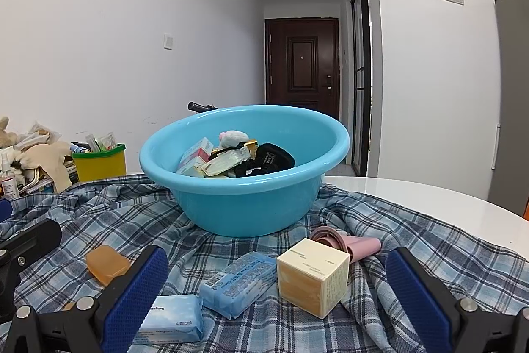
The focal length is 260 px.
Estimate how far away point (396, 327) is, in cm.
16.1
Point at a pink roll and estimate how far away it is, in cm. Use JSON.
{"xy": [344, 242], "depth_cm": 25.2}
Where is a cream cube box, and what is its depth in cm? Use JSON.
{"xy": [312, 282], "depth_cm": 19.7}
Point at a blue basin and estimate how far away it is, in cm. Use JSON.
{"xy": [242, 203], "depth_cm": 28.7}
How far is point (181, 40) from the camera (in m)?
1.467
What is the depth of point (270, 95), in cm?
419.4
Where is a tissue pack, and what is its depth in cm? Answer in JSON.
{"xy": [172, 318], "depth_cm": 17.6}
